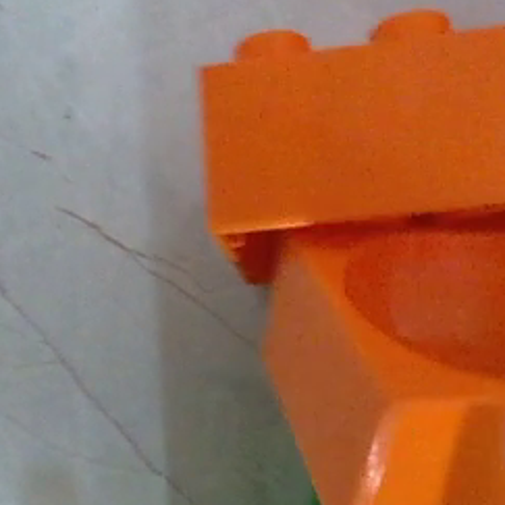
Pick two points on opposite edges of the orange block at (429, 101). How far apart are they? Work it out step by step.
True span: about 2.2 cm
Edge pixels: (409, 13), (455, 210)
Span in pixels = sqrt((455 - 409)^2 + (210 - 13)^2) = 202 px
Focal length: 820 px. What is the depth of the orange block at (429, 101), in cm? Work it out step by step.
Distance = focal length * true span / span in pixels = 820 * 2.2 / 202 = 8.9 cm
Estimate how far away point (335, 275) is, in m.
0.084
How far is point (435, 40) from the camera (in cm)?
8.5
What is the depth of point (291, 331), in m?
0.094
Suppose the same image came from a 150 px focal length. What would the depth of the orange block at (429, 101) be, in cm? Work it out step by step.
Distance = focal length * true span / span in pixels = 150 * 2.2 / 202 = 1.6 cm
